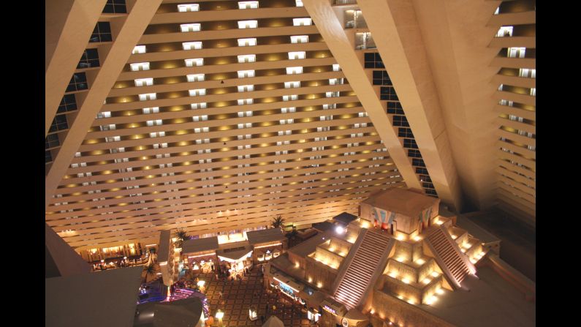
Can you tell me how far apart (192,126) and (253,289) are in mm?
14500

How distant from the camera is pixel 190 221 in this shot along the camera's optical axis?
40875 mm

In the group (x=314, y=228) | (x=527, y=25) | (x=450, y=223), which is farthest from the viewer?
(x=314, y=228)

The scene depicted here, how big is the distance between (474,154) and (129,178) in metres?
28.5

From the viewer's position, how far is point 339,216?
4228 cm

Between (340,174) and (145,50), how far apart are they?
21.1m

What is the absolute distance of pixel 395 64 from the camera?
26.4 meters

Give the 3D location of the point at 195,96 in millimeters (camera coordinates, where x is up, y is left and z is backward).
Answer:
(5326, 7526, -32969)

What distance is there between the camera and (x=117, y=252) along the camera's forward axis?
137 feet

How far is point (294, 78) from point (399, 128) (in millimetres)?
9311

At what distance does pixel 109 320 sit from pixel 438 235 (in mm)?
23253

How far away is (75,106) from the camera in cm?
2705

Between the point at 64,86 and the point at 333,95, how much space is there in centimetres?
2112

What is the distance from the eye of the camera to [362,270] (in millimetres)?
30328

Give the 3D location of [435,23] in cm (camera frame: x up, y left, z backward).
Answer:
(794, -827, -2367)

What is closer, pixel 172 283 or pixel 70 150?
pixel 70 150

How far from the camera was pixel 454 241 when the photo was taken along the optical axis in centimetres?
3173

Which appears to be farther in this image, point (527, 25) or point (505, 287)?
point (505, 287)

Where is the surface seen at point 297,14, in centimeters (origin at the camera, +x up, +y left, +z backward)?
(1091, -48, -3059)

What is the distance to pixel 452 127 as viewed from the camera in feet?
101

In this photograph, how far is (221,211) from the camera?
40875 mm

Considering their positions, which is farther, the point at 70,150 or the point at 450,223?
the point at 450,223

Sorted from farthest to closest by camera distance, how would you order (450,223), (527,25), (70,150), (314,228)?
(314,228)
(450,223)
(70,150)
(527,25)
